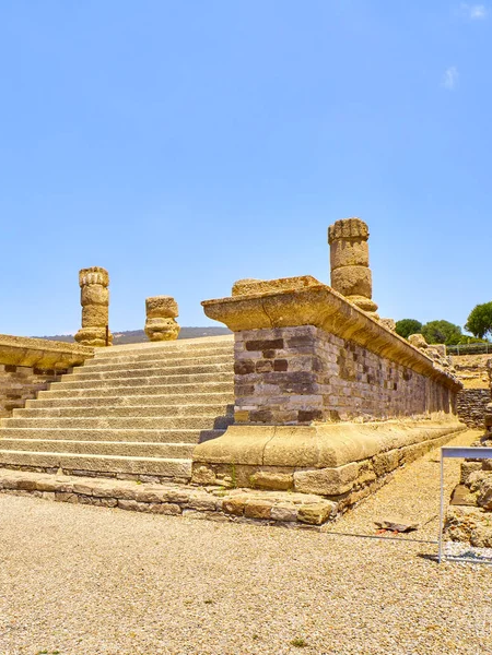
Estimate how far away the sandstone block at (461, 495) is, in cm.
546.5
